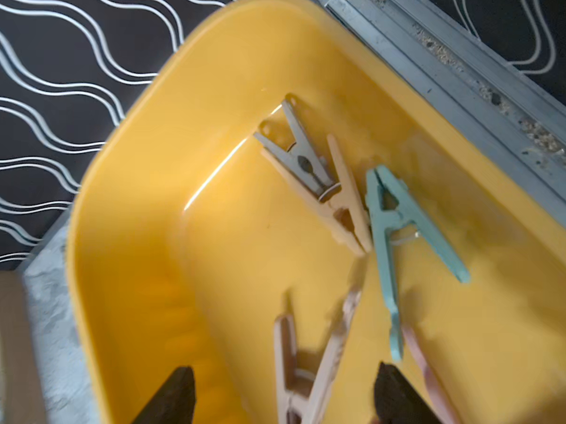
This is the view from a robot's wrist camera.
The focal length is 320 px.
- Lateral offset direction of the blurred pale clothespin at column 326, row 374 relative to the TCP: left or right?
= right
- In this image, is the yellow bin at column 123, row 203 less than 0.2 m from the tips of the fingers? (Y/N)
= Y.
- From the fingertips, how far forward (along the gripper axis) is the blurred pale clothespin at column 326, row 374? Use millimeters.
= 33
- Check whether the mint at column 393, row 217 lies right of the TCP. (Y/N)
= Y.
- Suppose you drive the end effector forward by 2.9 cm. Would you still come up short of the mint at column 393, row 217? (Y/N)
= Y.
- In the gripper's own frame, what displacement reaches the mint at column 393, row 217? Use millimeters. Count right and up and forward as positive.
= [43, 24, 58]
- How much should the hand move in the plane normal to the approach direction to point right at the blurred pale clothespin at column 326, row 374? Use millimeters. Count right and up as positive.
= [15, -36]
